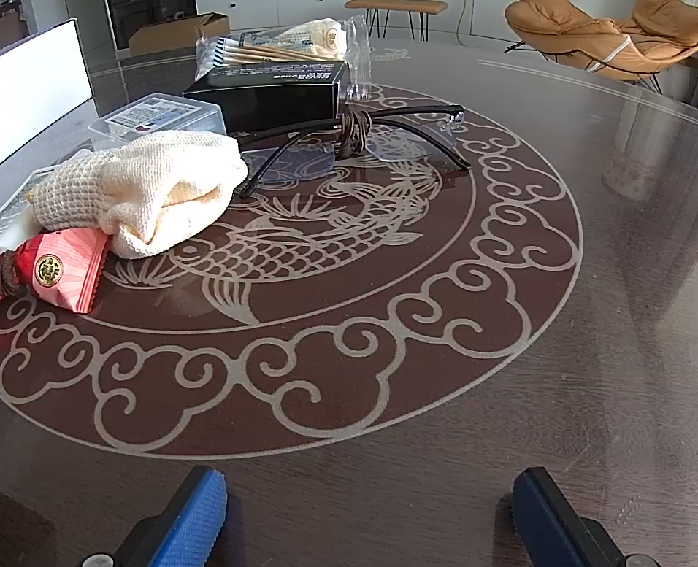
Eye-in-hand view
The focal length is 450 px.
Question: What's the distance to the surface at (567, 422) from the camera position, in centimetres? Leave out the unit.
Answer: 12.9

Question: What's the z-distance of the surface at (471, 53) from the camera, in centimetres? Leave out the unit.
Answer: 45.5

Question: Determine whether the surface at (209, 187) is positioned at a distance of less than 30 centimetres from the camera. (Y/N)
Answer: Y

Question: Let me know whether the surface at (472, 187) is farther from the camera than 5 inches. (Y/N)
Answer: Y

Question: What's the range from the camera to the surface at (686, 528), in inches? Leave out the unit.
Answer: 3.8

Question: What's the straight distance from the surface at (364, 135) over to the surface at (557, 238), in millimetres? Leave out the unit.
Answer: 114

